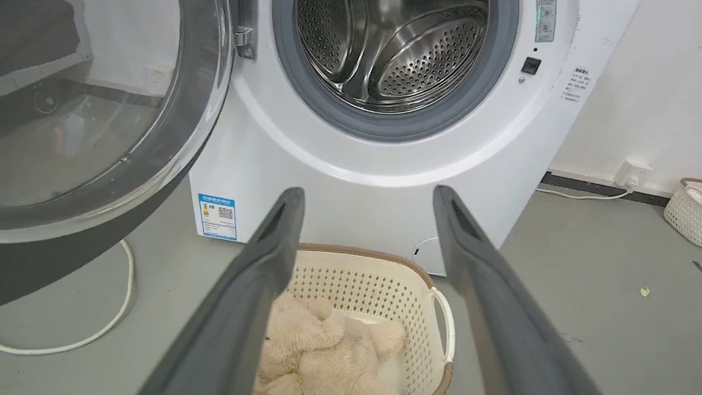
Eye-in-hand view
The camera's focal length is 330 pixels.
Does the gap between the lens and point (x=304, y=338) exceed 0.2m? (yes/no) Yes.
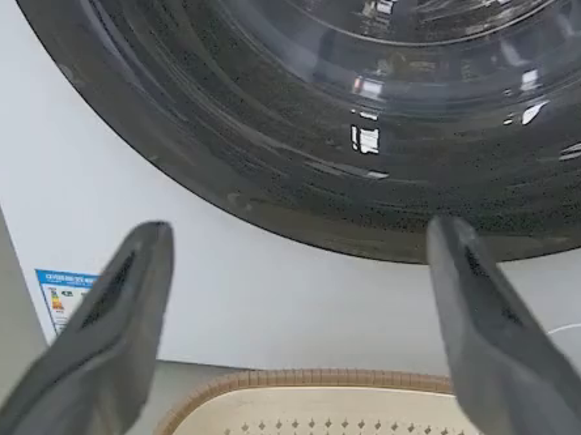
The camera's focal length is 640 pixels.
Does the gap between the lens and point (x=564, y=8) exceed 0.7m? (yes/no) No.
